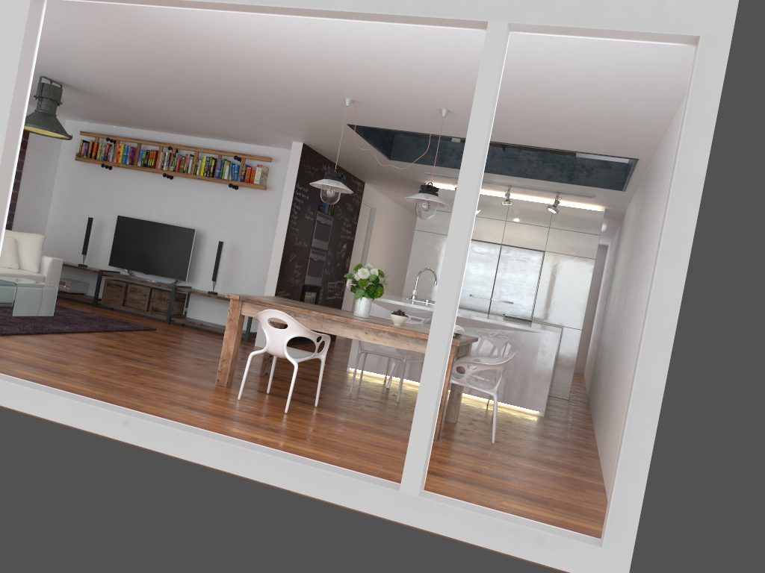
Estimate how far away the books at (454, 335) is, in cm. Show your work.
Opposite edges: (428, 335), (463, 335)
Actual size ≈ 27.5 cm
Size in the image = 463 - 428 = 35 px
Focal length ≈ 660 px
Distance = focal length · actual size / size in the image = 660 · 27.5 / 35 = 518.6 cm
